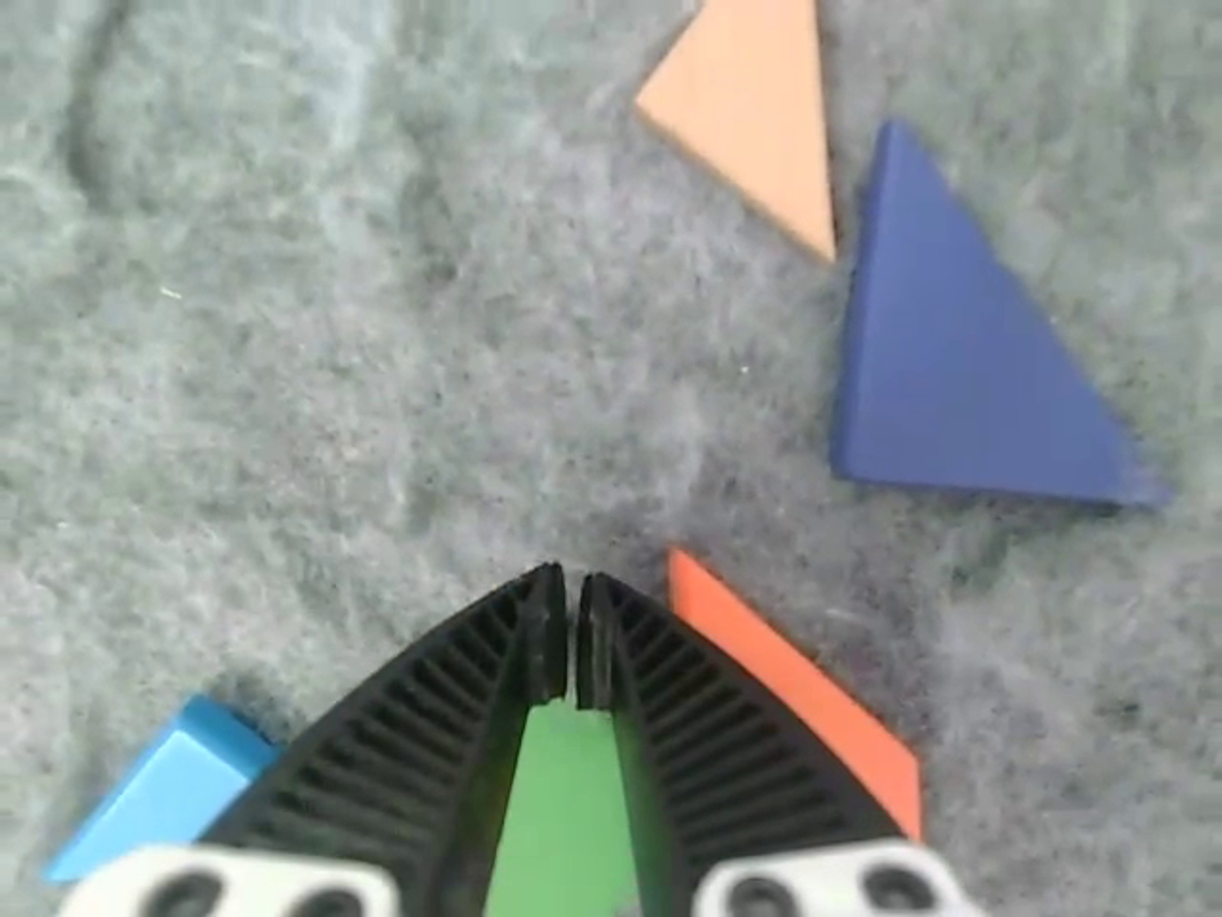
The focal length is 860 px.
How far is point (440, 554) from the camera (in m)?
0.13
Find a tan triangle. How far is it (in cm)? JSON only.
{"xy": [749, 106], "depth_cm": 11.3}
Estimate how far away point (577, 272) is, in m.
0.12
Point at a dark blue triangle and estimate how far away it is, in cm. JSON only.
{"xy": [955, 354], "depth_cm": 11.9}
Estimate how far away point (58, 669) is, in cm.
13.2
